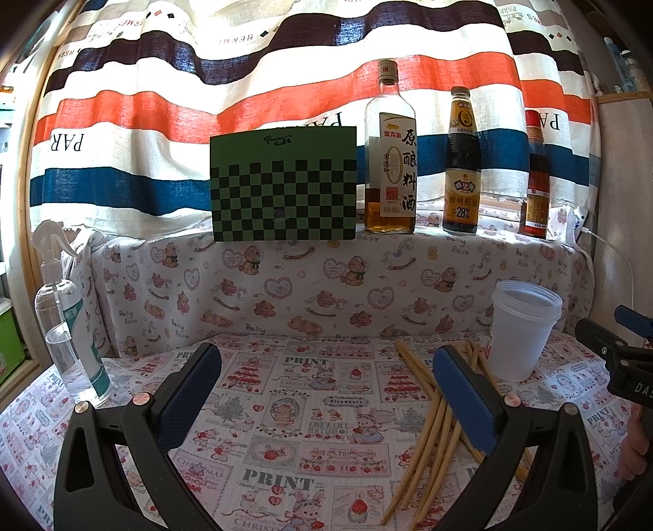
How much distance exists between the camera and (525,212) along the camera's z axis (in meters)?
0.349

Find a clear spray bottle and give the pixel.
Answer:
[67, 322]

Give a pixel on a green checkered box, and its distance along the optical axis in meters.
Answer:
(283, 184), 0.265 meters

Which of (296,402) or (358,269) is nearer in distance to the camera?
(296,402)

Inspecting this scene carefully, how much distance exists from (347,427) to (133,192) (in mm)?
424

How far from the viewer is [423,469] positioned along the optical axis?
0.139 metres

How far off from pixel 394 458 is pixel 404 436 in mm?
27

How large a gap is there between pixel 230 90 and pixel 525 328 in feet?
1.715

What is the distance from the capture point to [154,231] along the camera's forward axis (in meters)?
0.319

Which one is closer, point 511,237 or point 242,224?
point 242,224

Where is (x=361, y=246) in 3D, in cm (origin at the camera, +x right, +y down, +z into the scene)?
(4.5, -3.3, 30.7)

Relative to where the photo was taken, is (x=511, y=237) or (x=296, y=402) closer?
(x=296, y=402)

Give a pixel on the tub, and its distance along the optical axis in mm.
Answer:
(520, 331), 203 mm

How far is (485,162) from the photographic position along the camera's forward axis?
308 millimetres

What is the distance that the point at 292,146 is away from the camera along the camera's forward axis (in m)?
0.250

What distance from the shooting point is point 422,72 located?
27.3cm

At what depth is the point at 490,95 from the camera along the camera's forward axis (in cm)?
24.8

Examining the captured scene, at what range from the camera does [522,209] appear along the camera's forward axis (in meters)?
0.359

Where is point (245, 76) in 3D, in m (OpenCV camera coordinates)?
(-0.129, -0.318, 0.298)

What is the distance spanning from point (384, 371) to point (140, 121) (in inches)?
19.51
